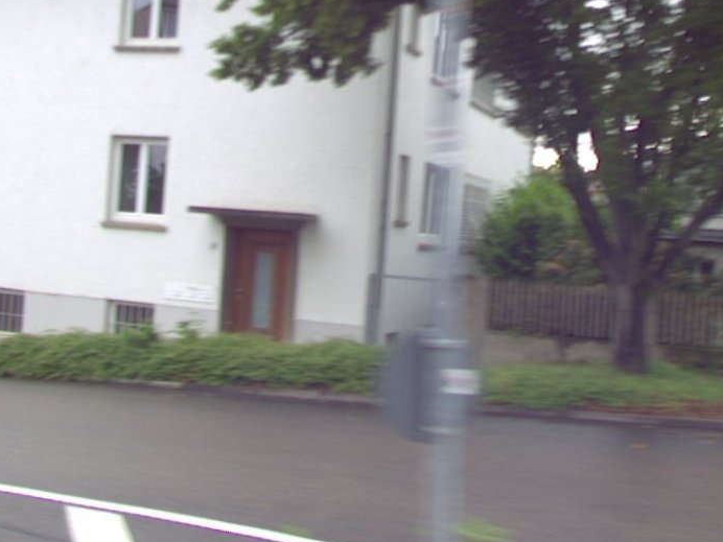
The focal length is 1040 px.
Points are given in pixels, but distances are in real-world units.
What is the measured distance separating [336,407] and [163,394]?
2601 mm

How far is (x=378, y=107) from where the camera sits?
16.5 m

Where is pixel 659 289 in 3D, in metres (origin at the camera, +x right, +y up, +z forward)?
(3.32, -0.20, 11.55)

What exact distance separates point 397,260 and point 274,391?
18.6ft

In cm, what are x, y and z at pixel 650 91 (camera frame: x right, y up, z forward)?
(288, 174, 1026)

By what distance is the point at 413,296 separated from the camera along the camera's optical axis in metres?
18.9

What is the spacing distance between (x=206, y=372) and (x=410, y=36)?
7.59m

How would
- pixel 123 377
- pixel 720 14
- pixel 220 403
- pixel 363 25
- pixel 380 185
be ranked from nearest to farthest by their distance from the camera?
pixel 720 14 < pixel 363 25 < pixel 220 403 < pixel 123 377 < pixel 380 185

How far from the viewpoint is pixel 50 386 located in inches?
565

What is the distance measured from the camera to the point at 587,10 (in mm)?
10283

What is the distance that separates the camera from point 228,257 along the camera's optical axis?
17.4 m

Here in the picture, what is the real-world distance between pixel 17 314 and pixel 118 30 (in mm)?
5336

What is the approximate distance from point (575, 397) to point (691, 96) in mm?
4064

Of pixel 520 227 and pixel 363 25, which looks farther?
pixel 520 227

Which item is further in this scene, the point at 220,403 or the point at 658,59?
the point at 220,403

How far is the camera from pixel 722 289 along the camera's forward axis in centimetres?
1669

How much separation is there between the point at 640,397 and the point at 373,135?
7264 millimetres

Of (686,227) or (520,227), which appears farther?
(520,227)

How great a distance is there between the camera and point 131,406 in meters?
11.4

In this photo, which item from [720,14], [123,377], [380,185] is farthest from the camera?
[380,185]

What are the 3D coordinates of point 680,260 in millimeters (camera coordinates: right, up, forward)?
(3561, 116, 11551)

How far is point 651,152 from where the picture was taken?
11.5 metres

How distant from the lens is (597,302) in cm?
1577
